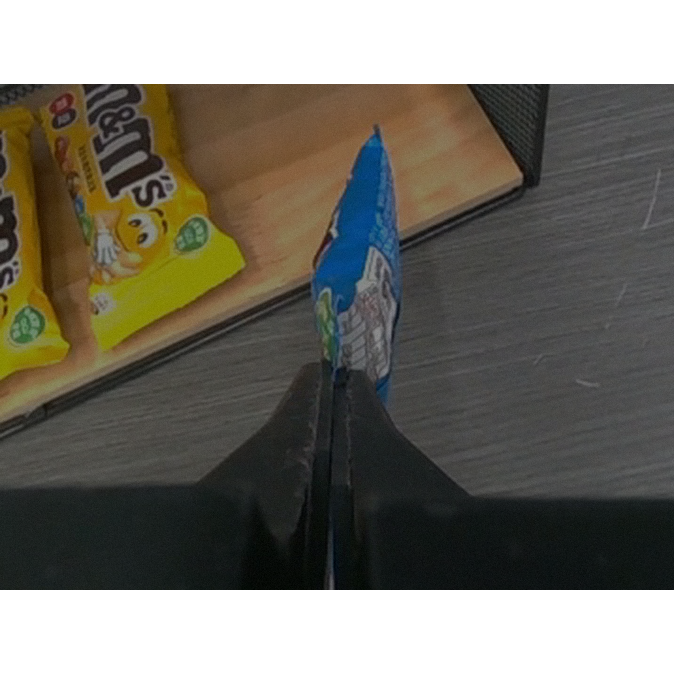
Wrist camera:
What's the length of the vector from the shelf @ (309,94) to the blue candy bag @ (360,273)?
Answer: 18 centimetres
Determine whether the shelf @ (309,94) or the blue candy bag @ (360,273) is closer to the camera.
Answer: the blue candy bag
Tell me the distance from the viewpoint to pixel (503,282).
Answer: 29 centimetres
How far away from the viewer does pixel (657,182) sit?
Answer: 29 centimetres
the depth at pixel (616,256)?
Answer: 28 centimetres
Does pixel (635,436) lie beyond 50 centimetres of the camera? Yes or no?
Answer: no
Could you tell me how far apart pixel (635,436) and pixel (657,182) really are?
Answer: 10 centimetres
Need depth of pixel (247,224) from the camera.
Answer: 30 centimetres
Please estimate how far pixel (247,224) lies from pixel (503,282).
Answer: 11 centimetres
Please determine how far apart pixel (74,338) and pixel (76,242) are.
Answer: 4 centimetres
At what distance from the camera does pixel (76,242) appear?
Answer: 31 centimetres
